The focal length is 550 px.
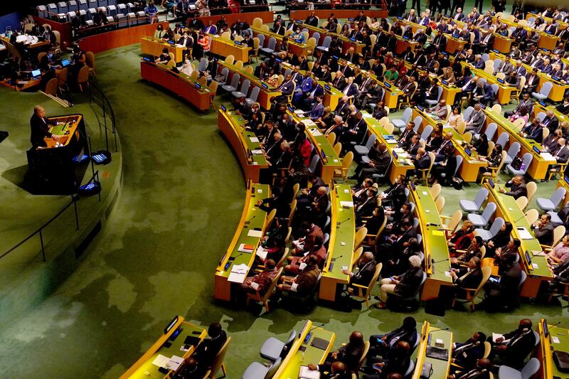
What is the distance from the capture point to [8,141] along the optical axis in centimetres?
1348

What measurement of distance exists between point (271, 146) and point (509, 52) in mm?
15304

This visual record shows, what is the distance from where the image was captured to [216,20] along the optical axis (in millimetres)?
25281

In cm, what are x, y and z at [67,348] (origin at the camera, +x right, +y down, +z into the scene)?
(-351, 258, 884)

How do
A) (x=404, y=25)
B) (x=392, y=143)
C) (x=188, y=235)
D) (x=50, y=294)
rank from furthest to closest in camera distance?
1. (x=404, y=25)
2. (x=392, y=143)
3. (x=188, y=235)
4. (x=50, y=294)

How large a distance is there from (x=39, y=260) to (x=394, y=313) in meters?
6.44

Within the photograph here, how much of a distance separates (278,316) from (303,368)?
6.43 ft

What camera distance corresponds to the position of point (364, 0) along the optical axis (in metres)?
30.0

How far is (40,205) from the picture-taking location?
1121cm

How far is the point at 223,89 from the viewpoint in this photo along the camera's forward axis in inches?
724

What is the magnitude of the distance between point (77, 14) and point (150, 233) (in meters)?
15.5

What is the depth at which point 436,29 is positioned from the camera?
25828 mm

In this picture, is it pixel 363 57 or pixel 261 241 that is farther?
pixel 363 57

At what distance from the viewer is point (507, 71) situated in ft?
67.4

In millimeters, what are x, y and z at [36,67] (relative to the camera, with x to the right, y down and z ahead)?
(-8347, -4096, 18422)

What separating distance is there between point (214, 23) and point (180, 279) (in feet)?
57.3

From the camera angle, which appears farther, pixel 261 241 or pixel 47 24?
pixel 47 24

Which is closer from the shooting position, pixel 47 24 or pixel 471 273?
pixel 471 273

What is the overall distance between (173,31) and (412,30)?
1124 cm

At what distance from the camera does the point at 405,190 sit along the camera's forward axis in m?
12.6

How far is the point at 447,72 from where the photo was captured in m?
19.3

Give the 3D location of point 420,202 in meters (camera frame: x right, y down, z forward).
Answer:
(3.07, 0.29, 12.34)

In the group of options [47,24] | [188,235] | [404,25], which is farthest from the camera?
[404,25]
